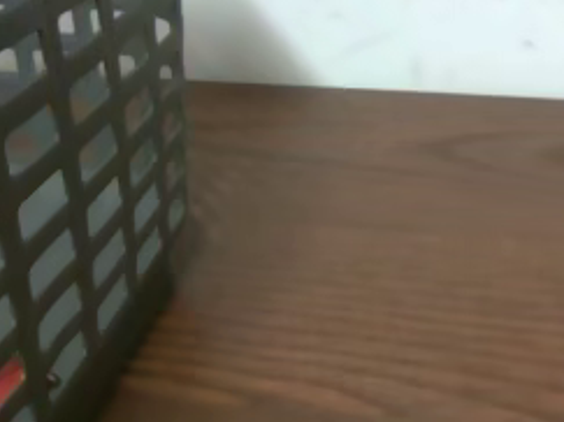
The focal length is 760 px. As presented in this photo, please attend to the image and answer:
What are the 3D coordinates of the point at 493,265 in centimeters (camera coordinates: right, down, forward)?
(11.5, 3.0, 39.9)

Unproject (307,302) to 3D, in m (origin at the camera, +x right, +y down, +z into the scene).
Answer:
(0.014, 0.046, 0.387)

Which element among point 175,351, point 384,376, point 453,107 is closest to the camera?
point 384,376

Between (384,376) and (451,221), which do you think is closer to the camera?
(384,376)

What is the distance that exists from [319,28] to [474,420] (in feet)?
1.24

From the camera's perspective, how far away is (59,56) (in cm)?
24.8

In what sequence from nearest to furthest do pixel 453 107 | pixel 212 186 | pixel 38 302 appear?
pixel 38 302 → pixel 212 186 → pixel 453 107

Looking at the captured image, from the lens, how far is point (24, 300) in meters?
0.25

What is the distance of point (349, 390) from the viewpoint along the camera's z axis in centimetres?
33.1

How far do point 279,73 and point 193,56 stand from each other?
72mm

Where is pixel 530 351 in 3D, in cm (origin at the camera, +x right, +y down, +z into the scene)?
(11.6, 6.6, 34.0)

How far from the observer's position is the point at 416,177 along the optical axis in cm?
48.4

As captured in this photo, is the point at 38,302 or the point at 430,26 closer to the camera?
the point at 38,302

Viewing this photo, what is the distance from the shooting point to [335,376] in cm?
33.9

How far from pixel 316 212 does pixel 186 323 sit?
11.6 centimetres

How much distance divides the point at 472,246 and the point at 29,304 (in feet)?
0.80

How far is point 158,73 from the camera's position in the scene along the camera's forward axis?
32.5cm

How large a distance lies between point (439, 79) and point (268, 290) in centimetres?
28.1

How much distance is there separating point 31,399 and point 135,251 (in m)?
0.08

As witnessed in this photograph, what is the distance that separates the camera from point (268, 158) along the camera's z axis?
0.52 m

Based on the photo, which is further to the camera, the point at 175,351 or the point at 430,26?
the point at 430,26

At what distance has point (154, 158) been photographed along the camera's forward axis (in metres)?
0.34

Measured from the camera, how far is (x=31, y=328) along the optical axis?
260 mm
